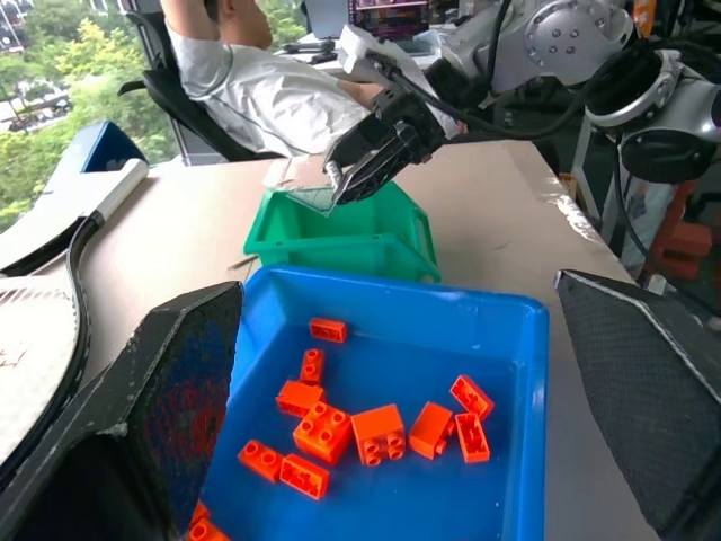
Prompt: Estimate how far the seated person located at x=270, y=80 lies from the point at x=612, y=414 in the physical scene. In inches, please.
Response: 36.8in.

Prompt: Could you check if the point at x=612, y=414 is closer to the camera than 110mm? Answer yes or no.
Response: Yes.

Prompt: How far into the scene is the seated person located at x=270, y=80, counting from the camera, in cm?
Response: 88.2cm.

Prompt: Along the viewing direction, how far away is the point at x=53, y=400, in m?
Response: 0.327m.

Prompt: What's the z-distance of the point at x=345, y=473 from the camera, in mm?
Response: 271mm.

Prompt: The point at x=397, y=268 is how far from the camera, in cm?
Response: 36.7cm.

